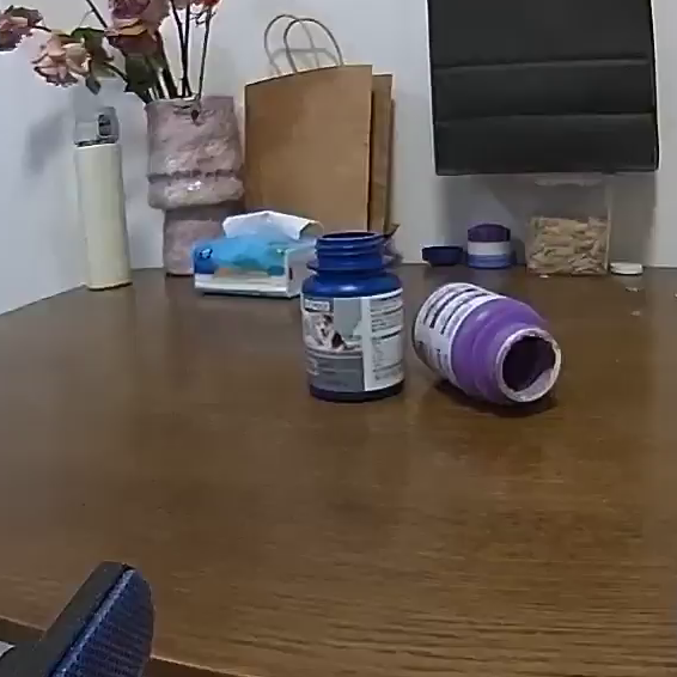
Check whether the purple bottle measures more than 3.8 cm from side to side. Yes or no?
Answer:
yes
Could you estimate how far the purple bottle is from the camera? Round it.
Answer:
41 cm
